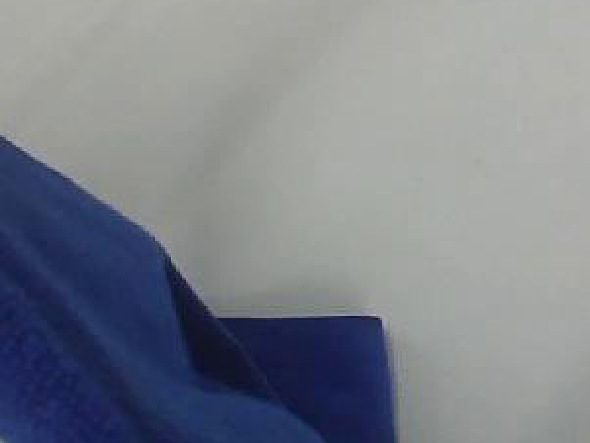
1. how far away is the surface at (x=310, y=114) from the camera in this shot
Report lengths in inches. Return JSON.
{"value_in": 21.8}
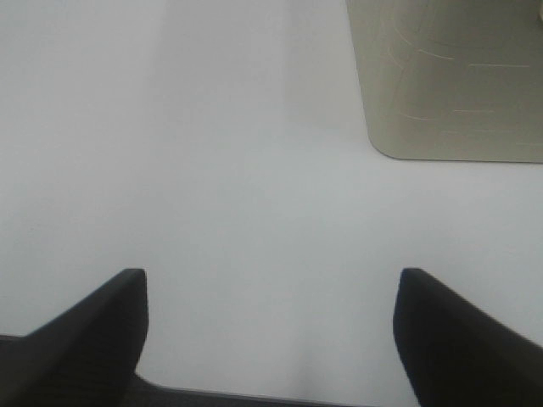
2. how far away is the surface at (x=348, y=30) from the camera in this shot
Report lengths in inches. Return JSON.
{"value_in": 21.5}
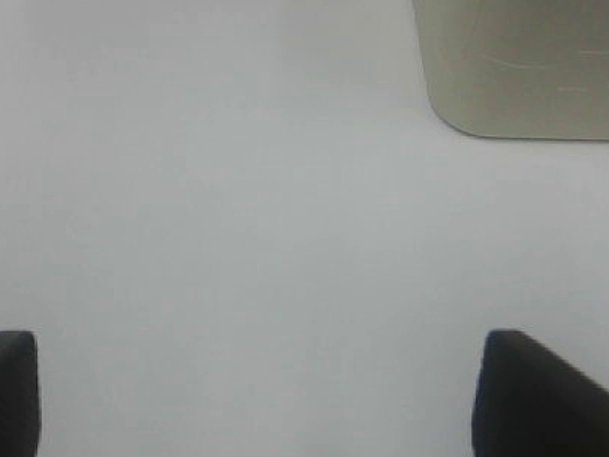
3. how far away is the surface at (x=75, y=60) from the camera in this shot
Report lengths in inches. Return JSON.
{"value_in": 17.4}
